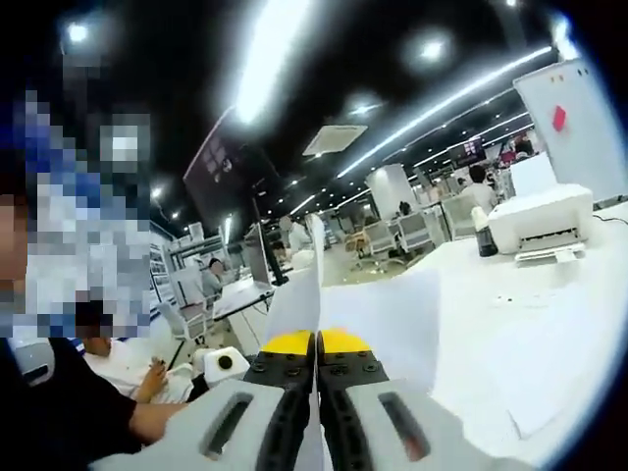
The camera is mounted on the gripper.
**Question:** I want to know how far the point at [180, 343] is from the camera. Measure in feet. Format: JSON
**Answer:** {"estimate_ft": 7.8}

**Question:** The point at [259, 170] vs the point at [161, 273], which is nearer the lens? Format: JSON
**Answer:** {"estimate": "point at [259, 170]"}

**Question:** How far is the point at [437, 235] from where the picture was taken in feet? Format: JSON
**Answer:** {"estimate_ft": 9.7}

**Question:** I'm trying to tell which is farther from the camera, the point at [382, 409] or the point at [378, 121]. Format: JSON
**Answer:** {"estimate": "point at [378, 121]"}

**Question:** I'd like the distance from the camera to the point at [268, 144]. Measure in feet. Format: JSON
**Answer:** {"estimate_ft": 10.2}

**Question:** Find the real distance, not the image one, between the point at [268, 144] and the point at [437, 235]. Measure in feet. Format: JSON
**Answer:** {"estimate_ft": 10.3}

